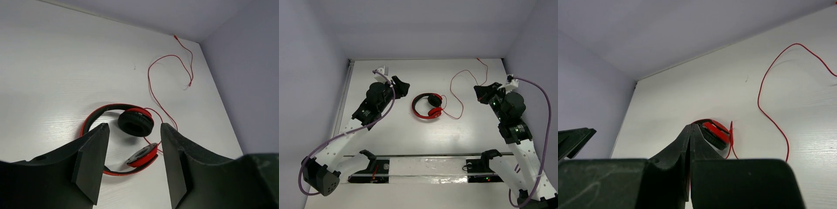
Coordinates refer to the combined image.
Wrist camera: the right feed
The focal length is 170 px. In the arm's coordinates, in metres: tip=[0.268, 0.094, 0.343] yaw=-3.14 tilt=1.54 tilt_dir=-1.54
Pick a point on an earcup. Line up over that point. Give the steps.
Earcup: at (715, 132)
Going straight down, the gripper lands at: (782, 190)
Gap right in the picture ~ -0.103 m
Gap up in the picture ~ 0.133 m
Picture right, in the arm's axes = (cos(yaw), sin(yaw)) = (cos(-3.14), sin(-3.14)) = (-1.000, -0.002)
Picture up, in the arm's axes = (-sin(yaw), cos(yaw)) = (0.002, -1.000)
Move = gap right * picture right + gap up * picture up = -0.103 * (-1.000, -0.002) + 0.133 * (0.002, -1.000) = (0.103, -0.133) m
Goal = tip + move = (0.268, 0.094) + (0.103, -0.133) = (0.371, -0.039) m
Distance to move = sqrt(0.103**2 + (-0.133)**2) = 0.168 m
Lined up before moving (within 0.02 m)? 0.168 >= 0.02, so no
